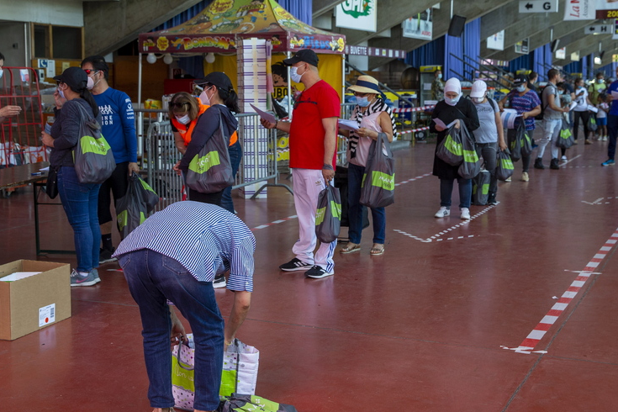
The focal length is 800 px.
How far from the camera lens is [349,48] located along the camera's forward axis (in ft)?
62.5

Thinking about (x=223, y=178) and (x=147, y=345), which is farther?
(x=223, y=178)

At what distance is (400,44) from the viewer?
23.7 meters

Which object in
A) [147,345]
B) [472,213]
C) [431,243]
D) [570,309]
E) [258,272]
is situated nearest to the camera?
[147,345]

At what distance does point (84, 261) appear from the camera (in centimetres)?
604

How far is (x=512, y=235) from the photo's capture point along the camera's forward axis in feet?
27.3

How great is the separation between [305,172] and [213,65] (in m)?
9.10

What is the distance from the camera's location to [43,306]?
5033 mm

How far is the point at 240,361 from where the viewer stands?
365 cm

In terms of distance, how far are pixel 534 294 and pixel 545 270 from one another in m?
0.87

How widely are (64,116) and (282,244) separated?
9.33ft

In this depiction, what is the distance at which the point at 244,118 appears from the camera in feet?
33.5

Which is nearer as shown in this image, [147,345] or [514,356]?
[147,345]

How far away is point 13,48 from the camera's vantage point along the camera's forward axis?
13350 millimetres

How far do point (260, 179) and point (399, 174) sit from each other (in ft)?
13.7

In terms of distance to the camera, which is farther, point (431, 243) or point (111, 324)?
point (431, 243)

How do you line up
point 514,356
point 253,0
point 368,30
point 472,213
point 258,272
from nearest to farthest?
point 514,356 → point 258,272 → point 472,213 → point 253,0 → point 368,30

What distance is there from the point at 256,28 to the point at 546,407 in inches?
376

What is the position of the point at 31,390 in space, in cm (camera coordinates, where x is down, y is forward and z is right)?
(93, 403, -140)

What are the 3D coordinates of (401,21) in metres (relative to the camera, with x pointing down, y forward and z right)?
(-5.10, 22.10, 2.55)

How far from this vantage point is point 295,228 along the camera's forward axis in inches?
342

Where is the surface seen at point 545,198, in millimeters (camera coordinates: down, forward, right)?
(-97, 10927, 3219)

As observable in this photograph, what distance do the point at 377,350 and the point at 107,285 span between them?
2446 mm
